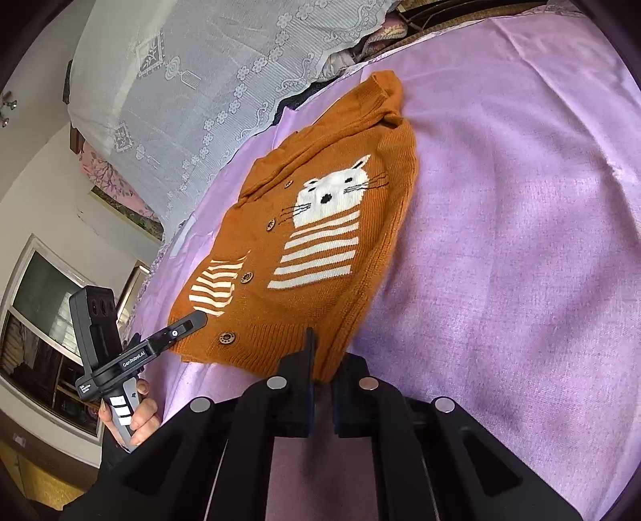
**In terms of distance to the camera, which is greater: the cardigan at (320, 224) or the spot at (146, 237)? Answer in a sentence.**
The farther one is the spot at (146, 237).

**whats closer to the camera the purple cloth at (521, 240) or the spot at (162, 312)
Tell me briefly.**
Looks like the purple cloth at (521, 240).

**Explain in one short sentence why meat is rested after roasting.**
Resting helps the meat hold on to its juices when it is cut.

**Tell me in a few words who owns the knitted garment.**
Can't tell from the photo.

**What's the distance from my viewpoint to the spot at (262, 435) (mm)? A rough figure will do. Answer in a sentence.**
It's roughly 54 millimetres from the lens.

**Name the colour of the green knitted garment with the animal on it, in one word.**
Orange-brown

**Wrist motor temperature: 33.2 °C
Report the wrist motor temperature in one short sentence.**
The wrist motor temperature is 33.2 °C.

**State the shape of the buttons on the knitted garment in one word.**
Round

